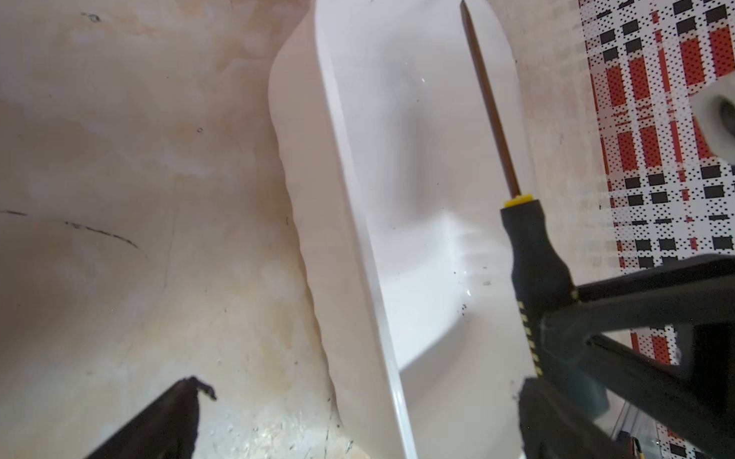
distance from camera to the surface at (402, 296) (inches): 8.6
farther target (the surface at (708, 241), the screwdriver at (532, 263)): surface at (708, 241)
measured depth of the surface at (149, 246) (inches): 5.0
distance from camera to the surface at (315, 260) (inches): 6.2
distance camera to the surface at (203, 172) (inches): 5.6
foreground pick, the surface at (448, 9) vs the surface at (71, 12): surface at (71, 12)
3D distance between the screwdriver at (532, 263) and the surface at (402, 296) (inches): 3.4
